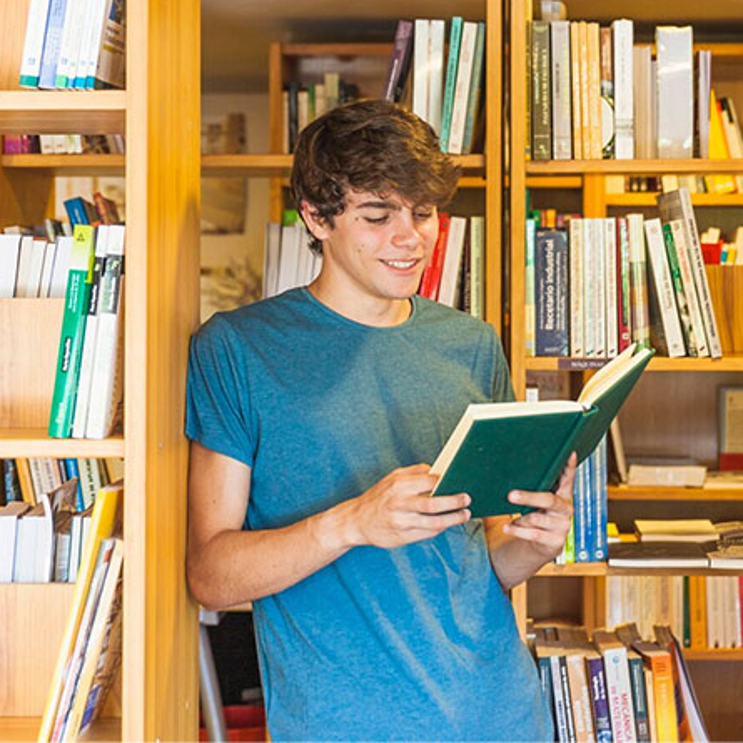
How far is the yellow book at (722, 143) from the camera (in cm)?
355.7
